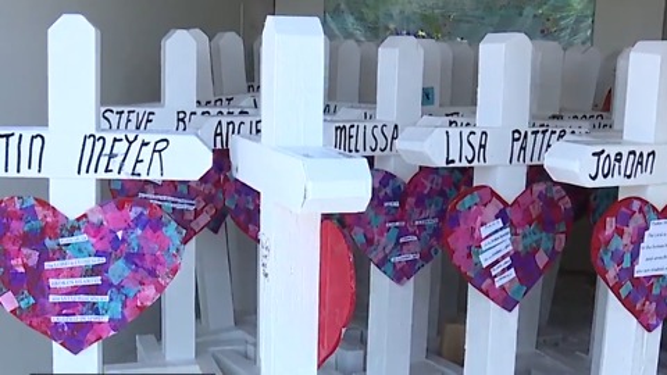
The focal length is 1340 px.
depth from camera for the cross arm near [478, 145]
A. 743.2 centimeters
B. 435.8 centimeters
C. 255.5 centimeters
C. 255.5 centimeters
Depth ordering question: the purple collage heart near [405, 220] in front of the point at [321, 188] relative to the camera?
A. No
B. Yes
A. No
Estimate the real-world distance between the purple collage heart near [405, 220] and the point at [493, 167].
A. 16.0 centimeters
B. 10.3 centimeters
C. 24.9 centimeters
C. 24.9 centimeters
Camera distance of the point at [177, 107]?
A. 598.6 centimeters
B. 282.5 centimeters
B. 282.5 centimeters
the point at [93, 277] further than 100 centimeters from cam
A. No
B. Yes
B. Yes
